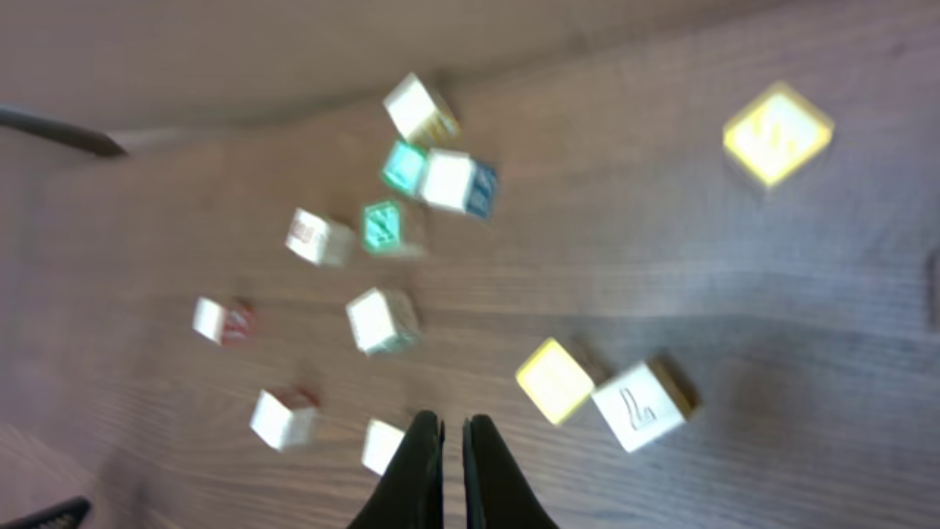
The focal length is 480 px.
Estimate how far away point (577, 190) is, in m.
0.28
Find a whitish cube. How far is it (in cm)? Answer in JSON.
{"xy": [320, 240], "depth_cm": 34.1}
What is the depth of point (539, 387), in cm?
24.0
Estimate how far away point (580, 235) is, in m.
0.27
